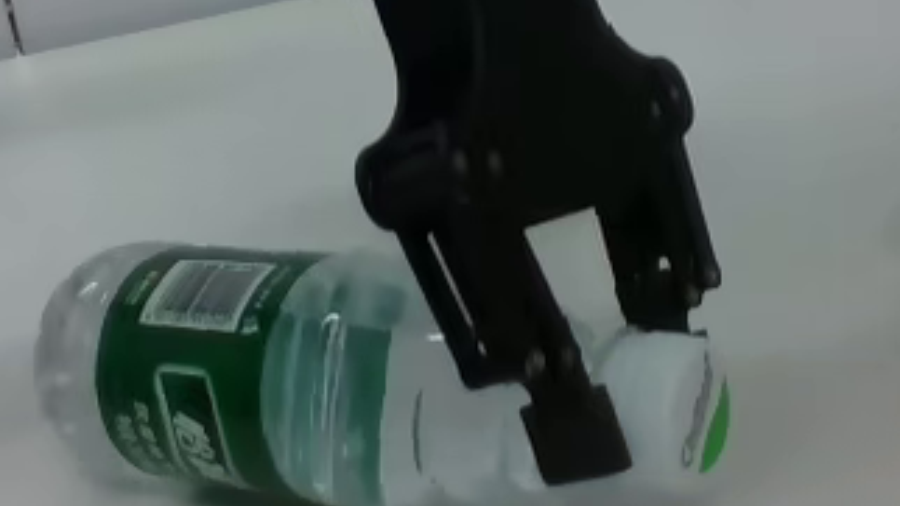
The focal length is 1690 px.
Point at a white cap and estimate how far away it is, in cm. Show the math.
Position in the image: (663, 381)
Opposite edges: (663, 334), (663, 487)
Apparent size = 487 - 334 = 153 px
Real size ≈ 3.2 cm
Distance = focal length * real size / apparent size = 1690 * 3.2 / 153 = 35.3 cm
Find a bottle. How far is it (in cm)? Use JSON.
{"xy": [297, 378], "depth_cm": 38.2}
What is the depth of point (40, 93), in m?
0.79
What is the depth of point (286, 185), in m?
0.64
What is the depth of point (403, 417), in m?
0.37
